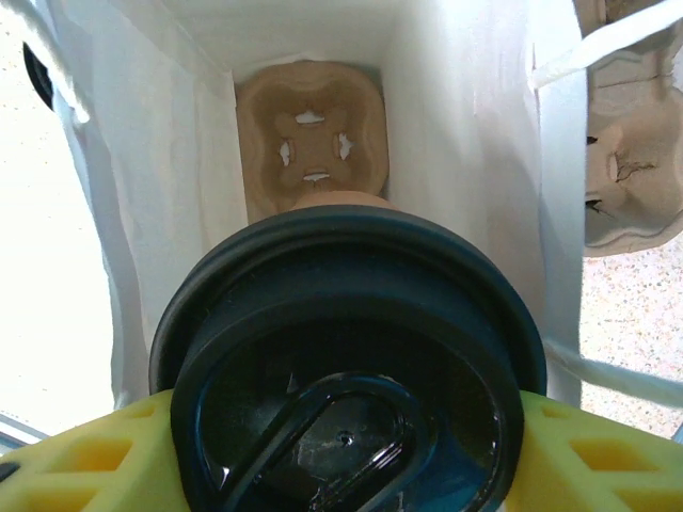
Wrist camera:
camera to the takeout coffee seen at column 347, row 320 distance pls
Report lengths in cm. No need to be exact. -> It's 8 cm away.
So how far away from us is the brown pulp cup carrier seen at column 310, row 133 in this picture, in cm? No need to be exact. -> It's 33 cm away.
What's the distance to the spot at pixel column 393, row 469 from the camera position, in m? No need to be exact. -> Its depth is about 0.08 m.
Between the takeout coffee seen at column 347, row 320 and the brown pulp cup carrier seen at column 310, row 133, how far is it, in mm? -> It comes to 276 mm.
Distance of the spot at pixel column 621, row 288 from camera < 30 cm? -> No.
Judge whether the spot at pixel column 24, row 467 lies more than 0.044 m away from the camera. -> Yes.
